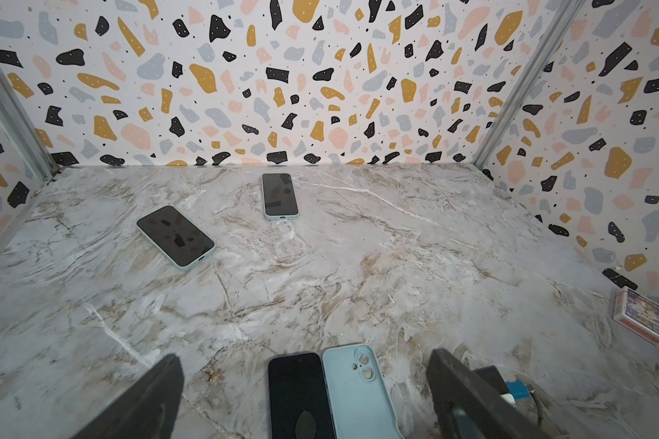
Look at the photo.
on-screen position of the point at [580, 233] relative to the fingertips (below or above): Above.
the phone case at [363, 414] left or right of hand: Right.
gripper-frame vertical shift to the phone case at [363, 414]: 24.5 cm down.
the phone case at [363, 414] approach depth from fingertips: 11.9 cm.
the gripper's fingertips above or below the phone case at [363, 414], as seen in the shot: Above.
